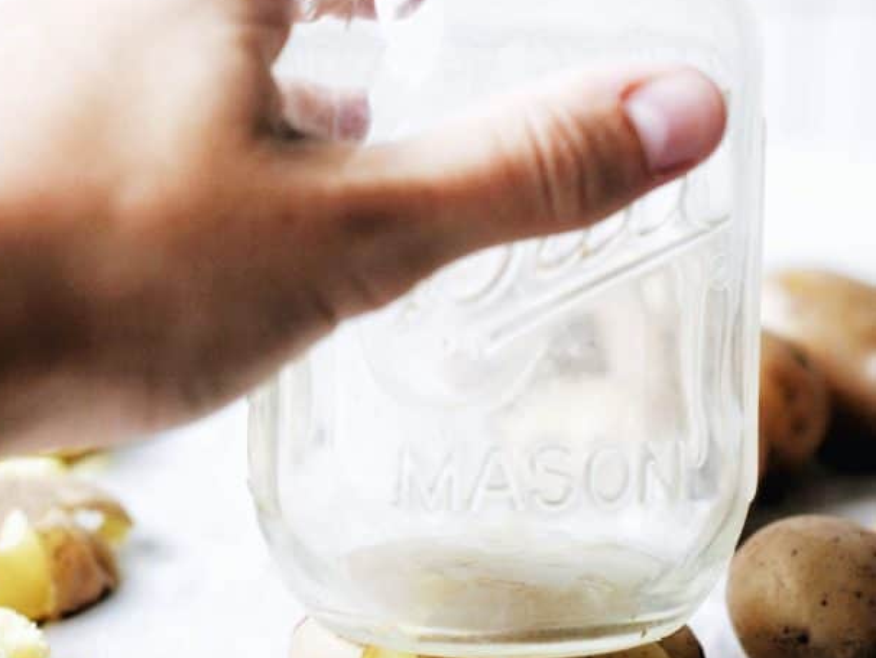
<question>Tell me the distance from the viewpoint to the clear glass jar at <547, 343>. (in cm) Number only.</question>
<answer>48.1</answer>
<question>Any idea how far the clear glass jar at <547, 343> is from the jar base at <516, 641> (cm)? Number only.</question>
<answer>4.8</answer>
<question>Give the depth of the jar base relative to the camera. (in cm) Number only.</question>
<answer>47.1</answer>
